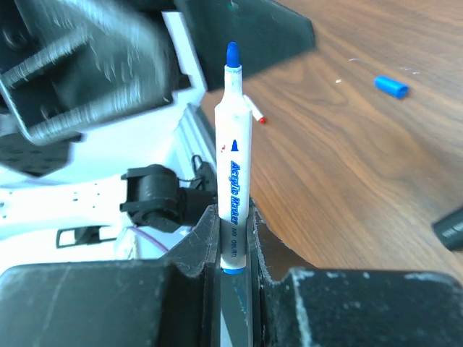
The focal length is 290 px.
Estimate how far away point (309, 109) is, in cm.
35.8
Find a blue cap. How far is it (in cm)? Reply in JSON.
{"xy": [389, 86], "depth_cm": 26.7}
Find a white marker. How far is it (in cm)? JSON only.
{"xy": [234, 115], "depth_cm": 9.3}
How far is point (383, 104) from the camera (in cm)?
28.0
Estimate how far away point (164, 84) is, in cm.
7.3
